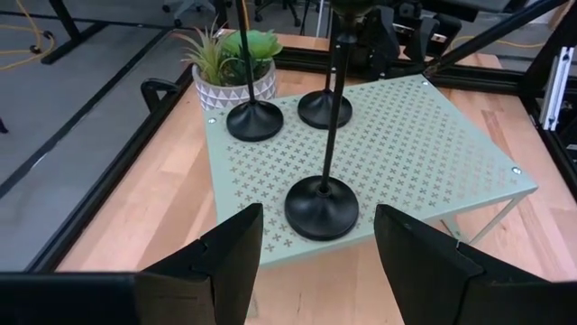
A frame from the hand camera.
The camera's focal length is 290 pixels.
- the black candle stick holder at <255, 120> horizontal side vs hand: left
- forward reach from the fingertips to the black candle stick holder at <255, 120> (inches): 9.2
